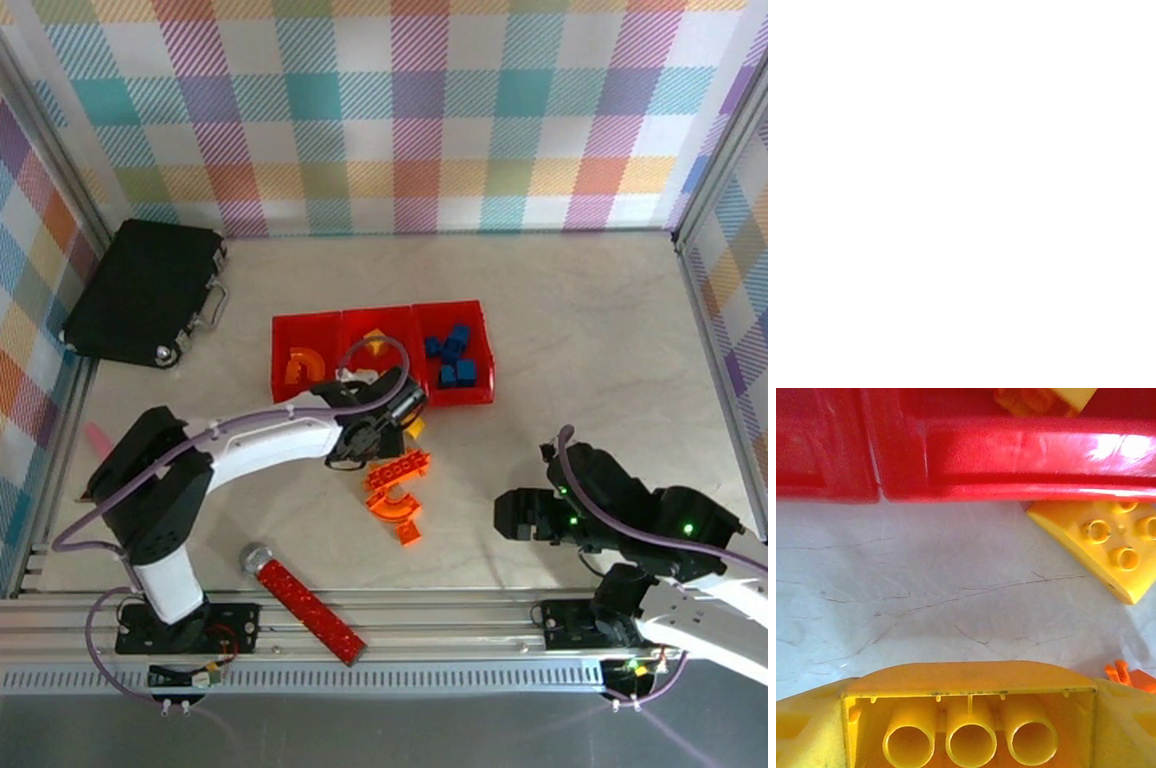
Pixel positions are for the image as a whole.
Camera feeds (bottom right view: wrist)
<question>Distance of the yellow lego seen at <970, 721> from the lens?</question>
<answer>Roughly 0.078 m.</answer>
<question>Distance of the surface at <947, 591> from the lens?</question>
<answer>Roughly 0.138 m.</answer>
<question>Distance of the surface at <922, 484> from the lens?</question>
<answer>Roughly 0.101 m.</answer>
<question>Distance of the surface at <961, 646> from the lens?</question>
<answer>Roughly 0.140 m.</answer>
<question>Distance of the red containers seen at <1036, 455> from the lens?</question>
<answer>Roughly 0.098 m.</answer>
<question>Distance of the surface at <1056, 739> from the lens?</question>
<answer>Roughly 0.079 m.</answer>
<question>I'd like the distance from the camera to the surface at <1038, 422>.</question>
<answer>Roughly 0.092 m.</answer>
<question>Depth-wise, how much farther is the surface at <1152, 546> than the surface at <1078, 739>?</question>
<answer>Roughly 0.041 m.</answer>
